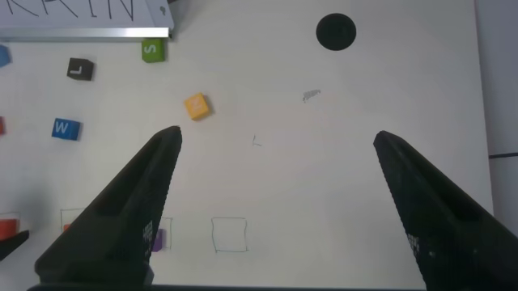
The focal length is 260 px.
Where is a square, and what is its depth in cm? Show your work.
Pixel: (229, 226)
Opposite edges: (230, 217), (230, 251)
Size in pixels = 251 - 217 = 34 px
Physical size: about 4.8 cm
Distance from the camera = focal length * physical size / size in pixels = 260 * 4.8 / 34 = 36.7 cm
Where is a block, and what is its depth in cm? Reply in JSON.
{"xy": [79, 72], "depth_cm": 39.5}
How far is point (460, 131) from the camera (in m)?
0.366
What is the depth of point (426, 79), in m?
0.376
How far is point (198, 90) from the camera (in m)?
0.397
